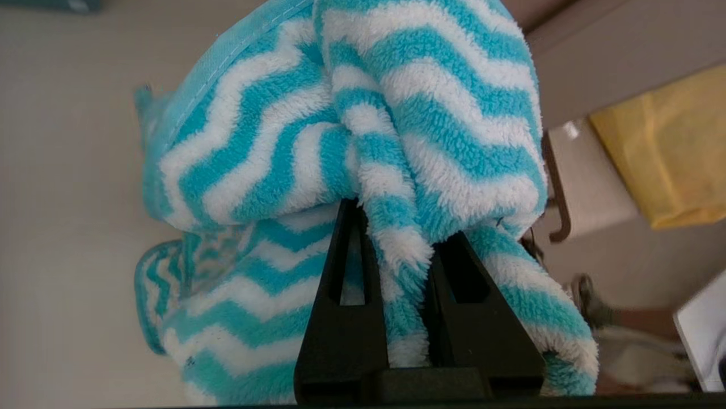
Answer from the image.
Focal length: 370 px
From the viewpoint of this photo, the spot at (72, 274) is 28.9 centimeters away.
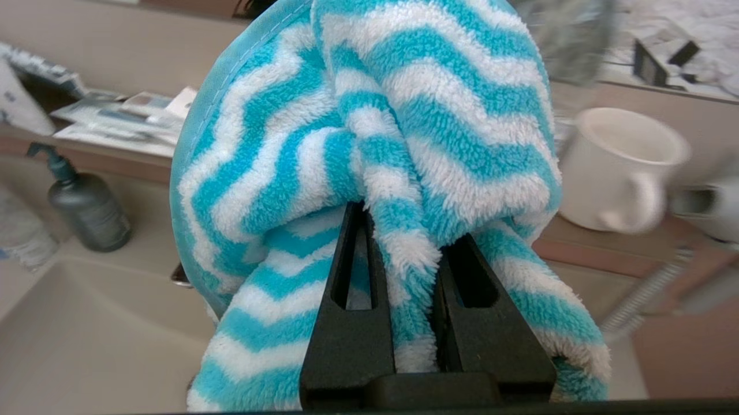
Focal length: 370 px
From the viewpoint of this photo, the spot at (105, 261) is 60.0 centimeters away.
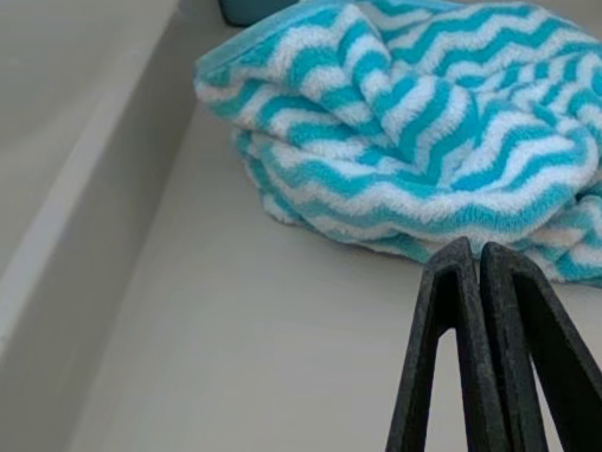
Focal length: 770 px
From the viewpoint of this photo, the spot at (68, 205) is 33.8 centimeters away.
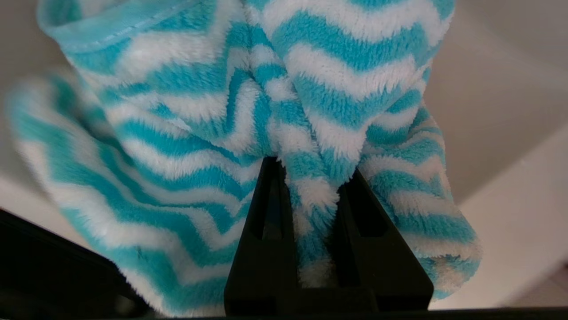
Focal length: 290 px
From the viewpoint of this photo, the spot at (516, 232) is 22.8 centimeters away.
